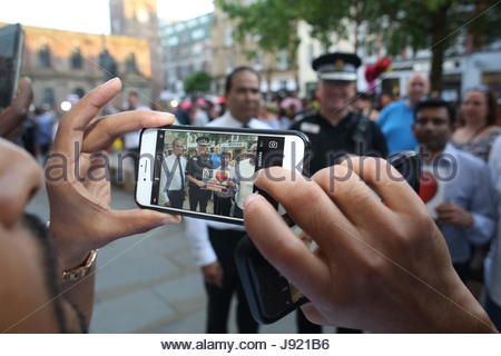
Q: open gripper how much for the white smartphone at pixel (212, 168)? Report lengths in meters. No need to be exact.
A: 0.08 meters, roughly.
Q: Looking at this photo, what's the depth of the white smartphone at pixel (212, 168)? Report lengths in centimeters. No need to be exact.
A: 37 centimeters from the camera.
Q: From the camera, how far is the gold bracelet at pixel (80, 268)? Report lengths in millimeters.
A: Depth: 351 millimeters.
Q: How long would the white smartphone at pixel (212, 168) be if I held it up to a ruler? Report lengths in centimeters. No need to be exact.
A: Somewhere around 14 centimeters.
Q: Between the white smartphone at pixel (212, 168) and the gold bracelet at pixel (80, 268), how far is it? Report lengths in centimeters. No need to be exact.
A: It comes to 13 centimeters.
